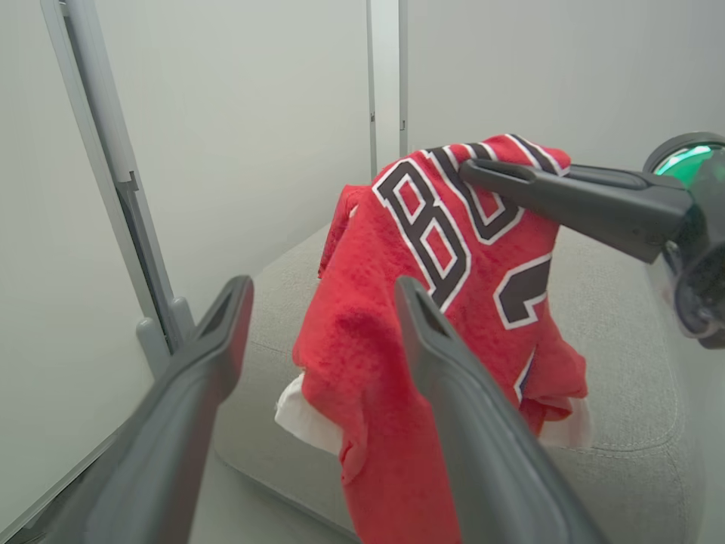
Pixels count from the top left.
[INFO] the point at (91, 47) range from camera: 0.502 meters
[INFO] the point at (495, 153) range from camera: 0.164 meters
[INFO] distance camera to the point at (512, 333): 0.165 meters
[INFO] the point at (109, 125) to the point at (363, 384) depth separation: 0.413 meters
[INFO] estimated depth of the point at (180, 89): 0.650 meters
